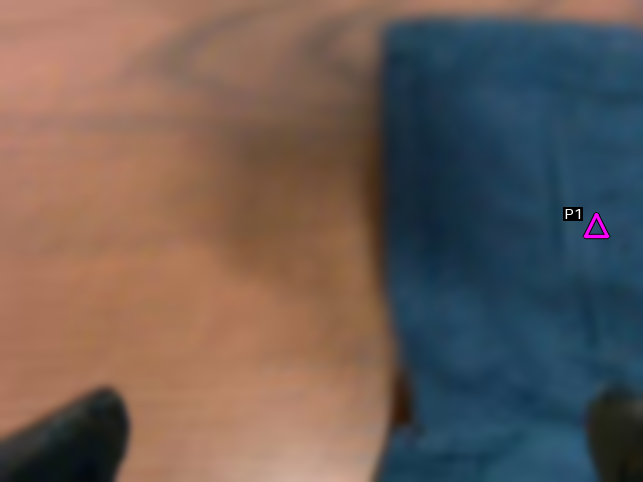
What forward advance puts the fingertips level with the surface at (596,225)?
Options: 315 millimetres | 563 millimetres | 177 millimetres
177 millimetres
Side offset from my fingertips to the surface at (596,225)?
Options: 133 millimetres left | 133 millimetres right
133 millimetres right
